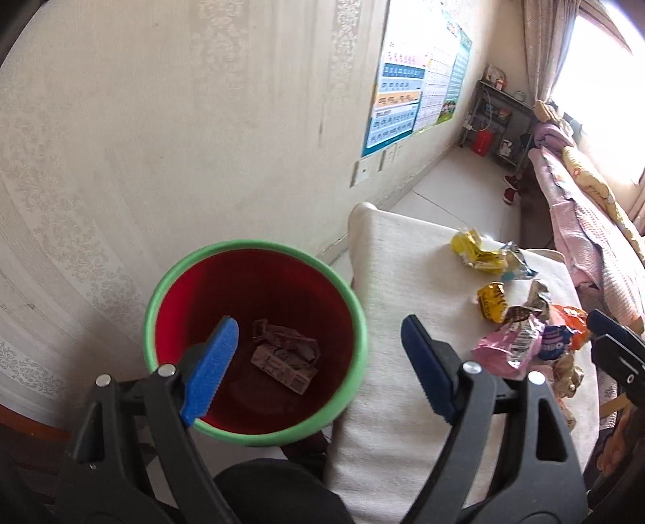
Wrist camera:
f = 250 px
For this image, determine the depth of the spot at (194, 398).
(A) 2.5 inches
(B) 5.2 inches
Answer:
A
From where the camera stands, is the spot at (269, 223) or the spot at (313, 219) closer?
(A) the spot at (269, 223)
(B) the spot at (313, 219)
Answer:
A
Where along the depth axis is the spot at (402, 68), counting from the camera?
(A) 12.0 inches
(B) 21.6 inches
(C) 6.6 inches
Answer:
B
